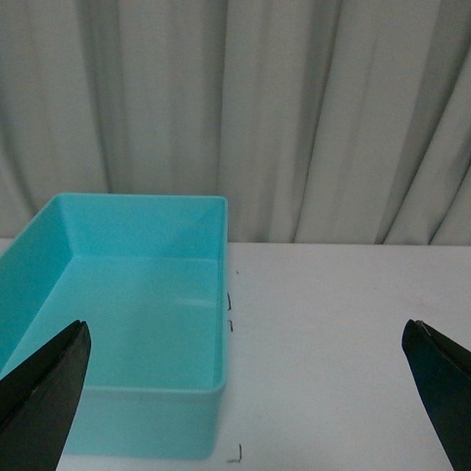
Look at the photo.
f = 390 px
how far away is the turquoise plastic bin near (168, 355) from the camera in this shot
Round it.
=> 42 centimeters
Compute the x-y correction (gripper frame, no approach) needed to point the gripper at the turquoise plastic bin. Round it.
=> 5 centimeters to the left, 25 centimeters down
